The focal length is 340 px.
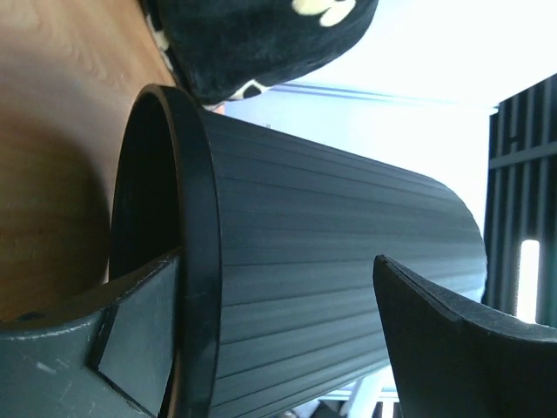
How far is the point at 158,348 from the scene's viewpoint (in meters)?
0.11

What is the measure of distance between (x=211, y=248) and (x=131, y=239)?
0.20 m

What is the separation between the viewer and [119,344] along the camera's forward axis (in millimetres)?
83

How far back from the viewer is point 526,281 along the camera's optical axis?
2.15 meters

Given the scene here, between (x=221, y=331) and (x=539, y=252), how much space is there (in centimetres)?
259.1

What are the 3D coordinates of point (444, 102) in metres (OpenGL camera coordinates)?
(0.569, 0.389, -1.196)

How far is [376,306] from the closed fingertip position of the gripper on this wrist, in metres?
0.06

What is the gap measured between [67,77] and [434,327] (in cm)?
26.8

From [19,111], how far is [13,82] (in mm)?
16

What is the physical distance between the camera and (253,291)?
0.14 meters

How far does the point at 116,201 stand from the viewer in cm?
28.1

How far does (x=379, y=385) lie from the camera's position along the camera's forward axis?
2.619 ft

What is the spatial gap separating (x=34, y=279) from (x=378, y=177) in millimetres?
224

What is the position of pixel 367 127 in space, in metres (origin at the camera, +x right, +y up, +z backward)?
(0.292, 0.295, -1.184)

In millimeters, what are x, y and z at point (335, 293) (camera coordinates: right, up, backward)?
(24, -37, -157)

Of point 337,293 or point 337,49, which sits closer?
point 337,293

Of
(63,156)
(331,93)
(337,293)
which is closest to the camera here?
(337,293)

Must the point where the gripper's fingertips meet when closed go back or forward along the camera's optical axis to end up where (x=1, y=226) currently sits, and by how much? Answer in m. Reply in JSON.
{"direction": "forward", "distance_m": 0.033}

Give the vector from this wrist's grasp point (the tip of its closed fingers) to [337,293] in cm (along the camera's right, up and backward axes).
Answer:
(2.6, -1.9, -0.9)

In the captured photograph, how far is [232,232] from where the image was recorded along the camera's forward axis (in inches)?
5.29

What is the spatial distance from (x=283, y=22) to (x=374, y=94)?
2.896 ft

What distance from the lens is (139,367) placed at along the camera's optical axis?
95mm

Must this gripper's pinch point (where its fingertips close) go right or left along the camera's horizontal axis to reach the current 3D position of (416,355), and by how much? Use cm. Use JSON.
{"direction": "right", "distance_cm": 3.9}

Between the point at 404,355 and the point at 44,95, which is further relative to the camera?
the point at 44,95

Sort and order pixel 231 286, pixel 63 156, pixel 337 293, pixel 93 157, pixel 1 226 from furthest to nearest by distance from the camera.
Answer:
pixel 93 157 → pixel 63 156 → pixel 1 226 → pixel 337 293 → pixel 231 286

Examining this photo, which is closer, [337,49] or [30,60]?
[30,60]

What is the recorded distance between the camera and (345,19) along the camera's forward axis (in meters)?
0.41
